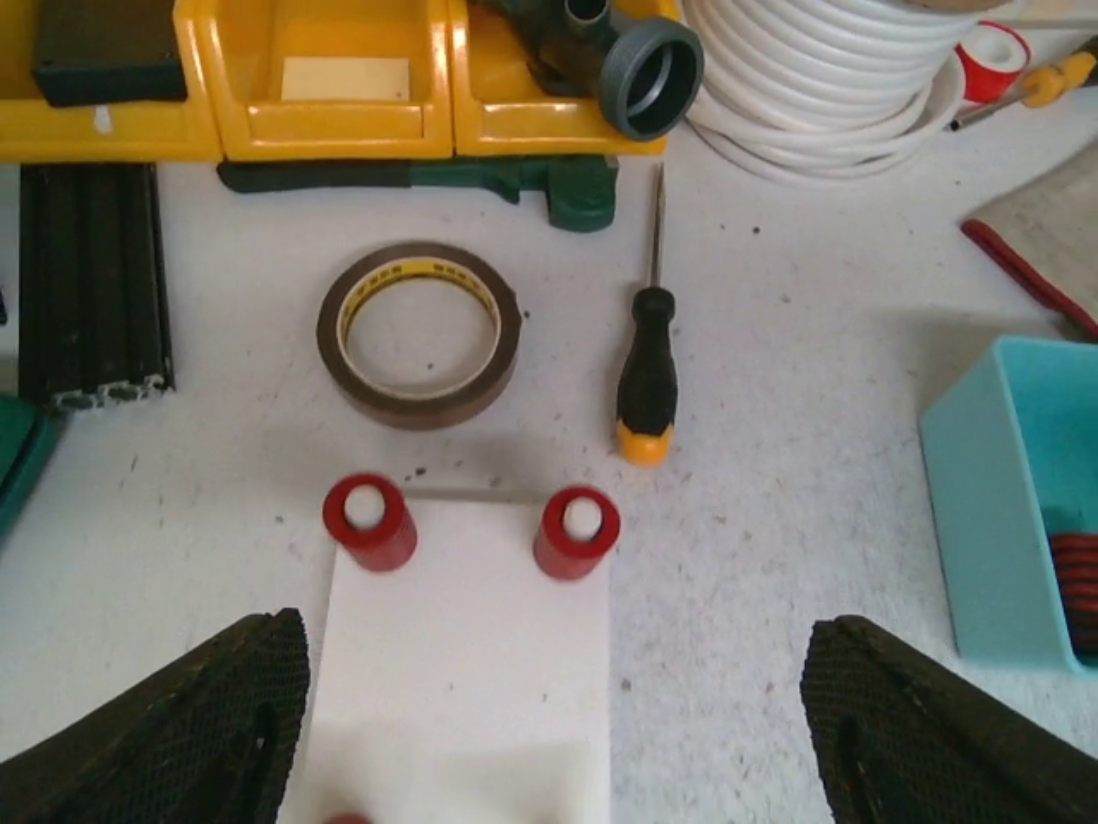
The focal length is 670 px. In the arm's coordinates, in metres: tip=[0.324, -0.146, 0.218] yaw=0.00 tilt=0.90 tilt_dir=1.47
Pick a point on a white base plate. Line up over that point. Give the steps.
White base plate: at (465, 668)
Going straight down, the gripper lands at: (513, 710)
Error right in the picture ≈ -0.019 m
Error up in the picture ≈ 0.016 m
Picture right, in the arm's axes = (cos(yaw), sin(yaw)) = (cos(0.00), sin(0.00)) = (1.000, 0.000)
Picture up, in the arm's axes = (-sin(yaw), cos(yaw)) = (0.000, 1.000)
Move = error right × picture right + error up × picture up = -0.019 × (1.000, 0.000) + 0.016 × (0.000, 1.000) = (-0.019, 0.016) m
Target = tip + move = (0.324, -0.146) + (-0.019, 0.016) = (0.305, -0.130) m
Distance to move = √((-0.019)² + 0.016²) = 0.025 m
Lined up already (within 0.02 m)? 0.025 ≥ 0.02, so no
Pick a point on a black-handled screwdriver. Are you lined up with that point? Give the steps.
Black-handled screwdriver: at (645, 369)
Going straight down, the gripper lands at: (513, 710)
Error right in the picture ≈ 0.060 m
Error up in the picture ≈ 0.151 m
Picture right, in the arm's axes = (cos(yaw), sin(yaw)) = (cos(0.00), sin(0.00)) = (1.000, 0.000)
Picture up, in the arm's axes = (-sin(yaw), cos(yaw)) = (0.000, 1.000)
Move = error right × picture right + error up × picture up = 0.060 × (1.000, 0.000) + 0.151 × (0.000, 1.000) = (0.060, 0.151) m
Target = tip + move = (0.324, -0.146) + (0.060, 0.151) = (0.384, 0.005) m
Distance to move = √(0.060² + 0.151²) = 0.162 m
Lined up (within 0.02 m)? 0.162 ≥ 0.02, so no
